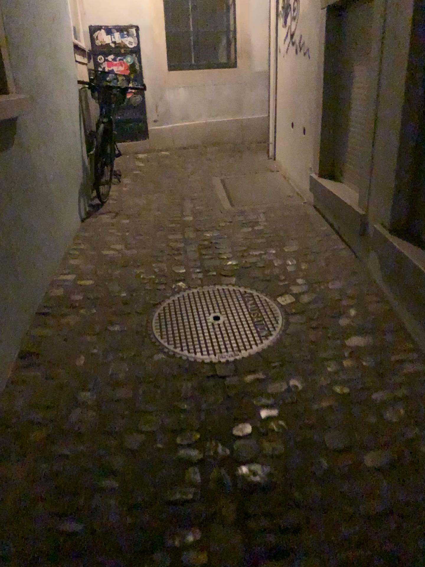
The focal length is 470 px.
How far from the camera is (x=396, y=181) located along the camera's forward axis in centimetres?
226

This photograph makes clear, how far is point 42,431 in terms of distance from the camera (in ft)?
5.69

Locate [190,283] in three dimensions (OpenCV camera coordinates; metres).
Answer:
(-0.13, 0.04, 2.80)

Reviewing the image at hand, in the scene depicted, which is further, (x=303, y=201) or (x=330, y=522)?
(x=303, y=201)

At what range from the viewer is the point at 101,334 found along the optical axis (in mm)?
2330

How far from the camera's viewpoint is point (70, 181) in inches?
132

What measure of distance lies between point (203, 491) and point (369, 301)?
1381mm

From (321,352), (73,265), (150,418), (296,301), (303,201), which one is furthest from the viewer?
(303,201)

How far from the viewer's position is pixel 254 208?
3.90 metres

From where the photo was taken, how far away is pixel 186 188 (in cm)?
448

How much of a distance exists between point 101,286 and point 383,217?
1605 mm

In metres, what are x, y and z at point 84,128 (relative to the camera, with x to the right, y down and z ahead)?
(-1.08, -1.26, 3.97)

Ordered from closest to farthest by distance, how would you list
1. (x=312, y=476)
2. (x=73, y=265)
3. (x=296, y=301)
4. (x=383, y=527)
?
(x=383, y=527)
(x=312, y=476)
(x=296, y=301)
(x=73, y=265)

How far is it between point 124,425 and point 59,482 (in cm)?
31

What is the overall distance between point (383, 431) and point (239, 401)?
55 cm

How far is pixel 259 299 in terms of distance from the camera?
2605mm

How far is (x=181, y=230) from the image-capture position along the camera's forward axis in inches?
139

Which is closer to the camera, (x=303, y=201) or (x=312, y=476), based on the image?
(x=312, y=476)

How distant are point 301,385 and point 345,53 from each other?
2167 mm

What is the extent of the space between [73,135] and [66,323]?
1710 mm

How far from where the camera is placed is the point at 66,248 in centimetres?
313

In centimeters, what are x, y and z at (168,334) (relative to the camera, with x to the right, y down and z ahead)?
(-22, 28, 234)

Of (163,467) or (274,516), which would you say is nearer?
(274,516)
